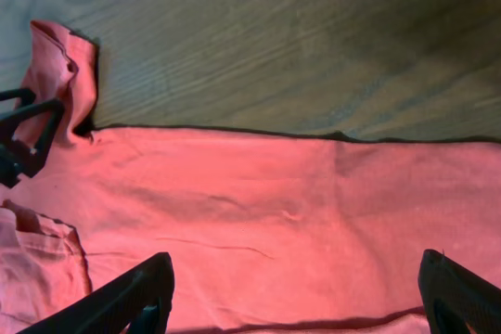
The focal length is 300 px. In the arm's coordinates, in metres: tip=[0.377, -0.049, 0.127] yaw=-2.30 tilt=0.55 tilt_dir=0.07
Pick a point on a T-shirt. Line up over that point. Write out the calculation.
T-shirt: pixel (295, 222)
Spot straight below the gripper: (370, 203)
Gap right in the picture ≈ -0.060 m
Gap up in the picture ≈ -0.020 m
Picture right, in the arm's axes = (cos(yaw), sin(yaw)) = (cos(-2.30), sin(-2.30)) = (-0.666, -0.746)
Picture up, in the arm's axes = (-sin(yaw), cos(yaw)) = (0.746, -0.666)
Move = gap right * picture right + gap up * picture up = -0.060 * (-0.666, -0.746) + (-0.020) * (0.746, -0.666) = (0.025, 0.058) m
New position = tip + move = (0.377, -0.049) + (0.025, 0.058) = (0.402, 0.009) m
Distance to move = sqrt(0.025^2 + 0.058^2) = 0.063 m
Already lined up (within 0.02 m)? 0.063 >= 0.02, so no
